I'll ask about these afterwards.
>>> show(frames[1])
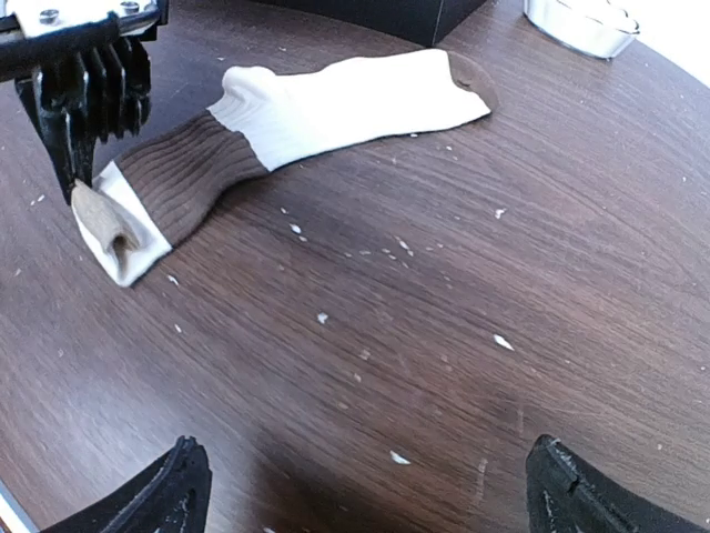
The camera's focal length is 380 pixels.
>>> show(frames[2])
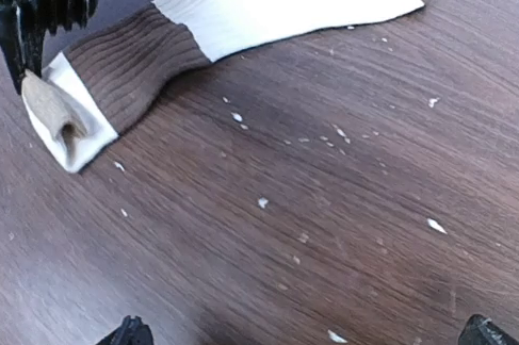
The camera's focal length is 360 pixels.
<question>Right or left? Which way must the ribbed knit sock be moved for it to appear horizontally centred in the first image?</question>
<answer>Right</answer>
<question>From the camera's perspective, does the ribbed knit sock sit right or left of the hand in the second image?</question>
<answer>Left</answer>
